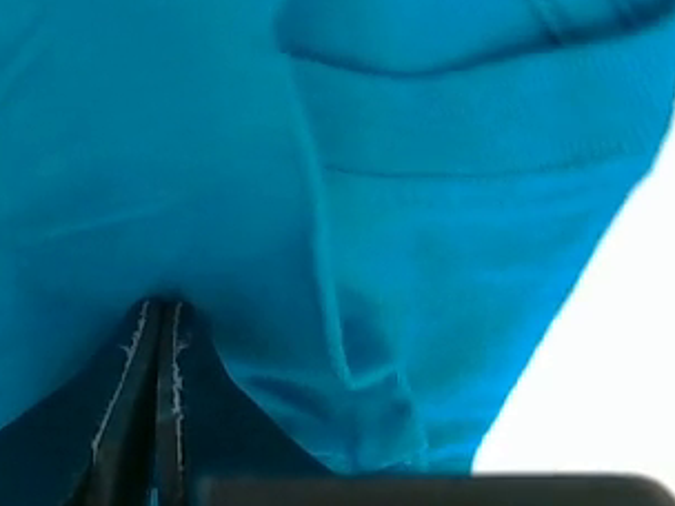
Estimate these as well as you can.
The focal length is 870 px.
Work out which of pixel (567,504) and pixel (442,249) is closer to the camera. pixel (567,504)
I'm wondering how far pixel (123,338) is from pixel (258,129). approx. 36 mm
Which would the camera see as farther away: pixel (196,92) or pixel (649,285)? pixel (649,285)
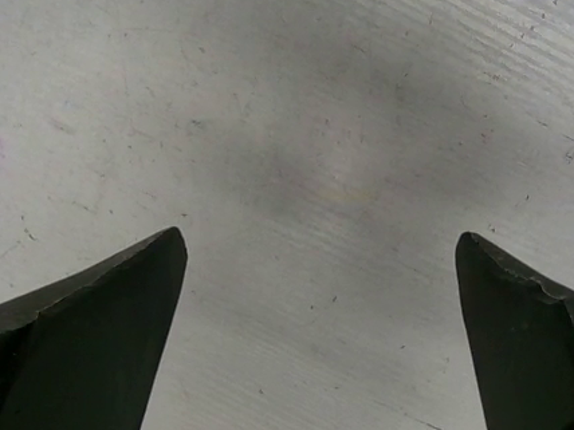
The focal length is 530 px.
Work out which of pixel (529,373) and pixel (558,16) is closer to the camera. pixel (529,373)
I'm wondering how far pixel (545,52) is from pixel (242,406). approx. 196 mm
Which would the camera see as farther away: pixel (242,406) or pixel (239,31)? pixel (242,406)
